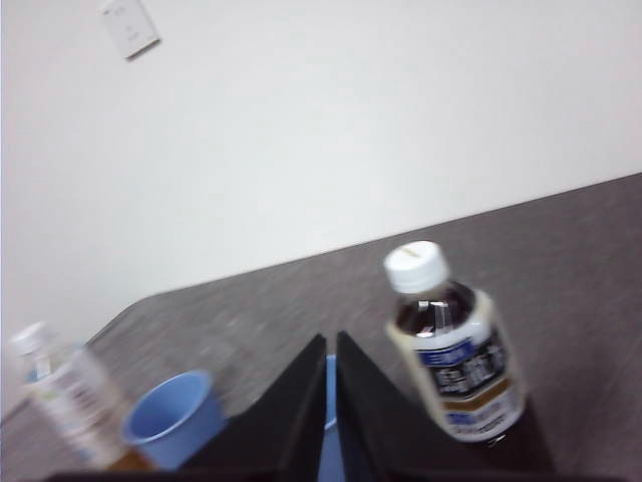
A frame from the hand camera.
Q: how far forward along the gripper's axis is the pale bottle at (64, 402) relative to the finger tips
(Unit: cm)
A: About 23.9cm, forward only.
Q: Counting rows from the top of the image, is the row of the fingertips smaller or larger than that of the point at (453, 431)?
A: The row number is smaller for the fingertips.
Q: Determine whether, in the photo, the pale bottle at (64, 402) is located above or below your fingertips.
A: The pale bottle at (64, 402) appears below the fingertips in the photo.
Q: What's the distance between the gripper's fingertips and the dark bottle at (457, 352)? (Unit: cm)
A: roughly 13.6cm
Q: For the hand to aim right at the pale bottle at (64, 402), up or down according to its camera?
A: The gripper should go down.
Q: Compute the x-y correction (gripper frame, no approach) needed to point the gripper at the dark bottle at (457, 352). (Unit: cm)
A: It's 6.7cm right and 6.9cm down in the gripper's frame.
